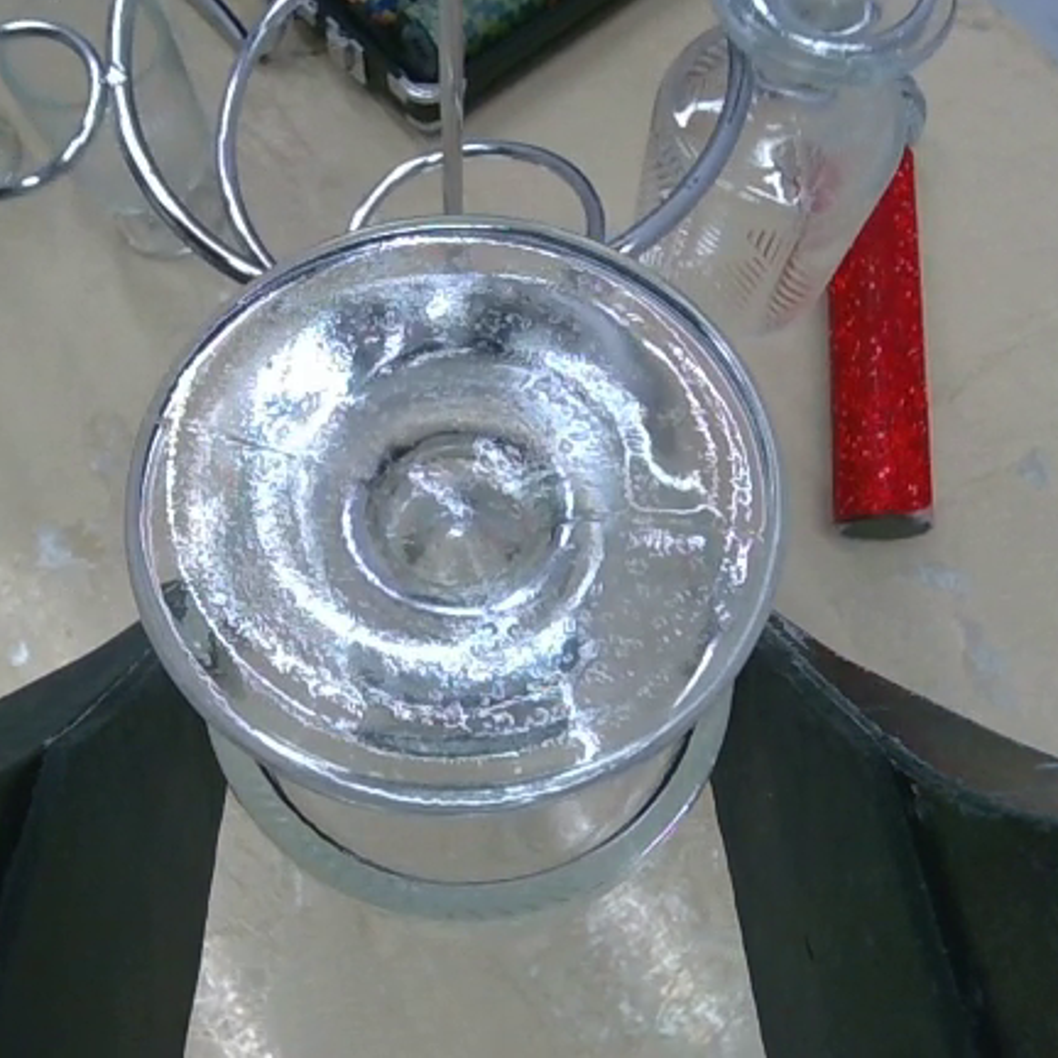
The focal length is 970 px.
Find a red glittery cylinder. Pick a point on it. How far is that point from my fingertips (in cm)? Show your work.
Where the fingertips would meet: pixel (473, 601), depth ≈ 14.9 cm
Red glittery cylinder: pixel (873, 297), depth ≈ 42.3 cm
Forward = object depth - fingertip depth = 42.3 - 14.9 = 27.4 cm
Right of the fingertips ≈ 17.4 cm
Down from the fingertips ≈ -10.1 cm
Total distance = √(forward² + right² + down²) = √(27.4² + 17.4² + (-10.1)²) = 34.0 cm
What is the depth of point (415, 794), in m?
0.075
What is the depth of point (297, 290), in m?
0.090
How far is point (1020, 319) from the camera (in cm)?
45.4
